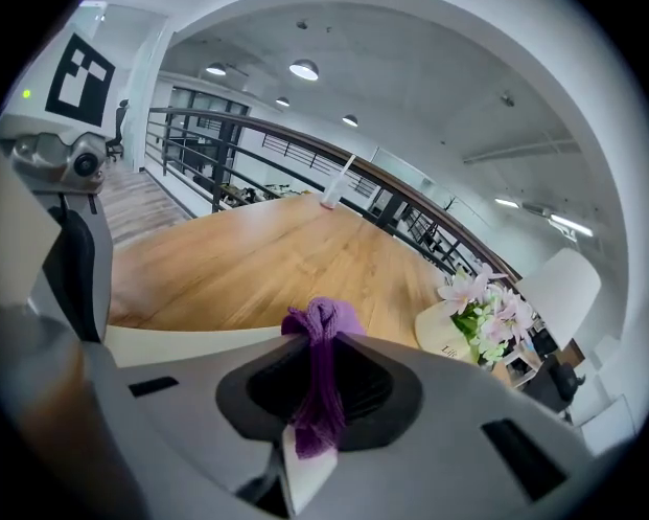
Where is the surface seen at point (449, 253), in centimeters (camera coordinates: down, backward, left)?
(-8.9, -209.0, -196.0)

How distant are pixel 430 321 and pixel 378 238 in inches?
16.33

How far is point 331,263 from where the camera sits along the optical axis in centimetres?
34.9

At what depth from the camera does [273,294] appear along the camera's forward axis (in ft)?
0.743

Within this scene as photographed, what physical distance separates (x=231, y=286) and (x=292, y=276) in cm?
10.0

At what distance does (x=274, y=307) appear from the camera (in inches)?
8.37

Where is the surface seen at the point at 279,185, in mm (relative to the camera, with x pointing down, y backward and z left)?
(-2819, -5525, 1708)

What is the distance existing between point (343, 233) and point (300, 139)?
25.11 inches

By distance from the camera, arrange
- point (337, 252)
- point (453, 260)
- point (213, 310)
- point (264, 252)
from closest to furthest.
point (213, 310) < point (264, 252) < point (337, 252) < point (453, 260)

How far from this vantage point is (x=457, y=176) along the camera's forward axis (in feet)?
12.302

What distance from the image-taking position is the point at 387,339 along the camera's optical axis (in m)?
0.250

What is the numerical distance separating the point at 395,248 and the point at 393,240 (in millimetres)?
87

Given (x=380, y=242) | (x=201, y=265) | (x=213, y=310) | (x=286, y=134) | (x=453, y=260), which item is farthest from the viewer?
(x=453, y=260)

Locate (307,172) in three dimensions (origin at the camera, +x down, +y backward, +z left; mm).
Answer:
(-3496, -5759, 664)

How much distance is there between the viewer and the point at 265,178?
5.340 metres

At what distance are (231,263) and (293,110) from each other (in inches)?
277.91

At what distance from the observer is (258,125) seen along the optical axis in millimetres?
744

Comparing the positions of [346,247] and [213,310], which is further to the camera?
[346,247]

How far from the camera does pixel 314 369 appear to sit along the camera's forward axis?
9.8 cm

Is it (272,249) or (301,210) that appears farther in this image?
(301,210)

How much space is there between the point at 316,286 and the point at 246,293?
0.389 ft

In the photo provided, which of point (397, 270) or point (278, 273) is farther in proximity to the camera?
point (397, 270)

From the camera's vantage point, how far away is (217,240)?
25.2 centimetres
